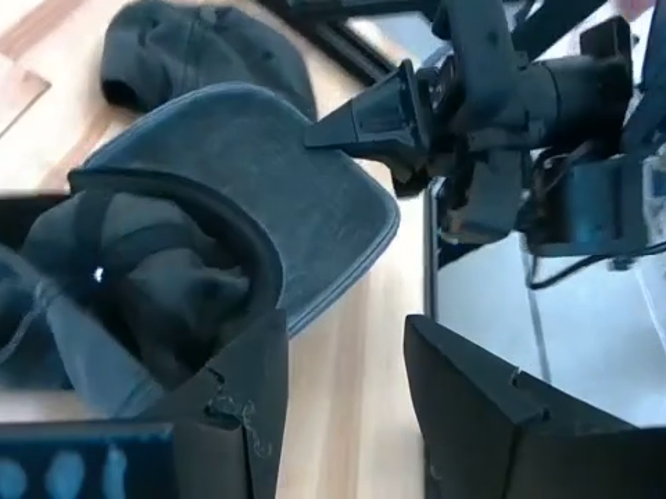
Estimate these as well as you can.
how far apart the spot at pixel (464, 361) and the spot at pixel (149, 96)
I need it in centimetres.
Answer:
It's about 31.7 centimetres.
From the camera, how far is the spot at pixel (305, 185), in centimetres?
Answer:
27.9 centimetres from the camera.
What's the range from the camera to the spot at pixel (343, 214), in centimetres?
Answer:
The spot at pixel (343, 214) sits about 27.2 centimetres away.
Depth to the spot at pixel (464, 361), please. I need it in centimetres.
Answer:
Approximately 8.0 centimetres.
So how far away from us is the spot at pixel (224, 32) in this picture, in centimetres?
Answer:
About 36.0 centimetres.
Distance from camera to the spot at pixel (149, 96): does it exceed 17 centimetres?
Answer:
Yes
